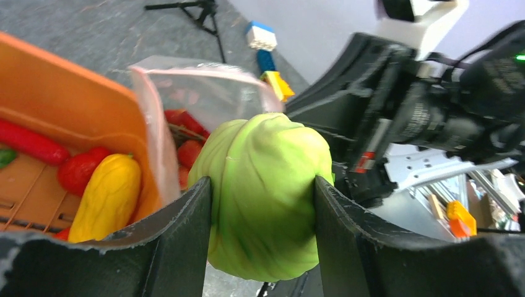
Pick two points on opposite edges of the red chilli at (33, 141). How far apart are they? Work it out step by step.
Actual size ≈ 2.4 cm
Opposite edges: (28, 154), (37, 133)
Apparent size = √((37 − 28)² + (154 − 133)²) = 23 px
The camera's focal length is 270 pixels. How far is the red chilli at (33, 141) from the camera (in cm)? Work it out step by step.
Distance = focal length × actual size ÷ apparent size = 270 × 2.4 ÷ 23 = 28.2 cm
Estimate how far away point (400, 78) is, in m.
0.195
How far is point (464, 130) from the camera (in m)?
0.235
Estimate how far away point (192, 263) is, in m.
0.099
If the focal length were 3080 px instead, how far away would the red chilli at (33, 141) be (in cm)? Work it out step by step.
Distance = focal length × actual size ÷ apparent size = 3080 × 2.4 ÷ 23 = 321.4 cm
